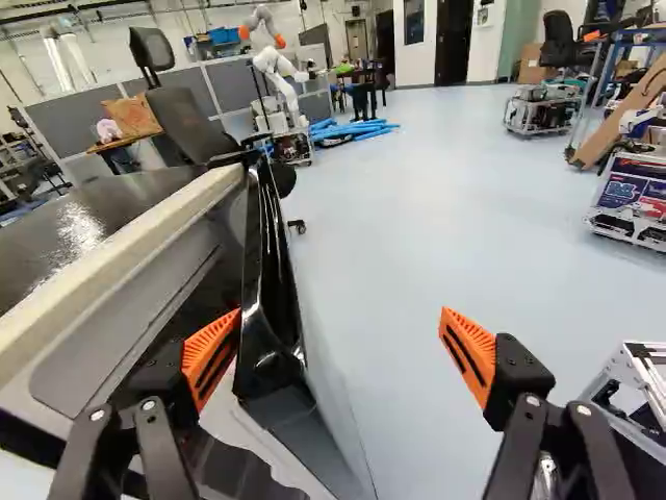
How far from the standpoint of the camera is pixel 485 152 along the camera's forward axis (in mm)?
2518

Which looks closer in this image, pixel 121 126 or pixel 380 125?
pixel 121 126

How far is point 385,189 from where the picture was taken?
7.245 feet

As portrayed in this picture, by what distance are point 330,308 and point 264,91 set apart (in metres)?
3.329

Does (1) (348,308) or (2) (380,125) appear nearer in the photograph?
(1) (348,308)

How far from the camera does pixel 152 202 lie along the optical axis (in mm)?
346

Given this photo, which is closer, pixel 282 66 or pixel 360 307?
pixel 360 307

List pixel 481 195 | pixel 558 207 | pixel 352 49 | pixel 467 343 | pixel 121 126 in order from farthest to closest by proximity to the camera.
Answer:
pixel 352 49 → pixel 121 126 → pixel 481 195 → pixel 558 207 → pixel 467 343

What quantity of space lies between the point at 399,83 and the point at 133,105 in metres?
7.443

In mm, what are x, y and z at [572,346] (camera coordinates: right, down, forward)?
(837, 311, 885)

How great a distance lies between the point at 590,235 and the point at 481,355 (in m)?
1.768

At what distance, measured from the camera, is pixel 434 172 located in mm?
2331

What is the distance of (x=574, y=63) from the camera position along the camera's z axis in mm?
2696

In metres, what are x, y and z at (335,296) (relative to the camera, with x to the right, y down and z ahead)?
(-0.037, 0.177, 1.236)

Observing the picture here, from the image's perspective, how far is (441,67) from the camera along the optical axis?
6322mm

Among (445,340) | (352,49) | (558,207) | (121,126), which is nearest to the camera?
(445,340)

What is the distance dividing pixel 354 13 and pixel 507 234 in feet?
28.604

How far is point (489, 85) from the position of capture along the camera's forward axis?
5.802 metres

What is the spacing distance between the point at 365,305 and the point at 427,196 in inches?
48.38

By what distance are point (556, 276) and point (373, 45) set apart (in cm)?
900.0

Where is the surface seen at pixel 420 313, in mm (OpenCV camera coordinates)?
(341, 228, 1086)

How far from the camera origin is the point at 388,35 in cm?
689.3

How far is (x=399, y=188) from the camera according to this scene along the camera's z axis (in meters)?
2.180
